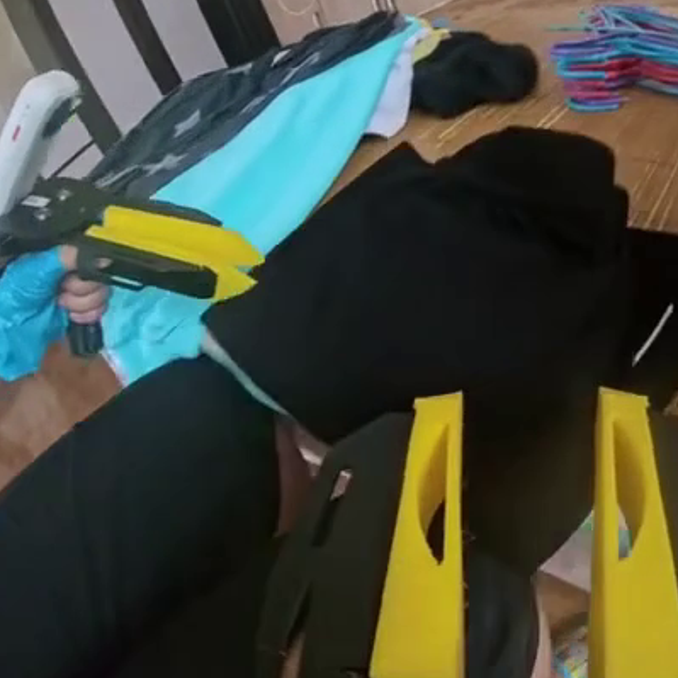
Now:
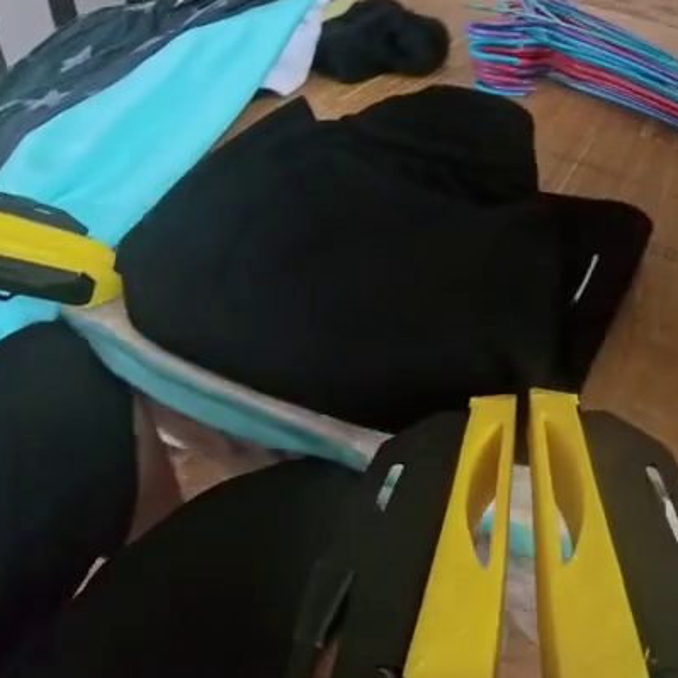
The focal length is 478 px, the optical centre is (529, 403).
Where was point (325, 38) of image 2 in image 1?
[418, 79]
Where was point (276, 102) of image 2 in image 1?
[380, 148]
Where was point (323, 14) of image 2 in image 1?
[413, 56]
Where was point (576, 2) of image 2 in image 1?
[656, 6]
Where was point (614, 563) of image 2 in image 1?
[670, 549]
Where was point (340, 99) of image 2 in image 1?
[440, 136]
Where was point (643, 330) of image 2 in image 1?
out of view
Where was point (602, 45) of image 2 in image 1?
out of view
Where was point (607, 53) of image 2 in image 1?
out of view
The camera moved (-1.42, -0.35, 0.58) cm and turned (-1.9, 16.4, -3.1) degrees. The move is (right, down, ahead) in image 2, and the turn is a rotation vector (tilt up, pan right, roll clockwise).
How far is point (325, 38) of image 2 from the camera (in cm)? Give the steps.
Match in image 1: (418, 79)
Lens distortion: too large to triangulate
Depth by eye ≈ 49.5 cm
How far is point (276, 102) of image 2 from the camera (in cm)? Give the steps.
Match in image 1: (380, 148)
Lens distortion: too large to triangulate
Depth by eye ≈ 46.7 cm
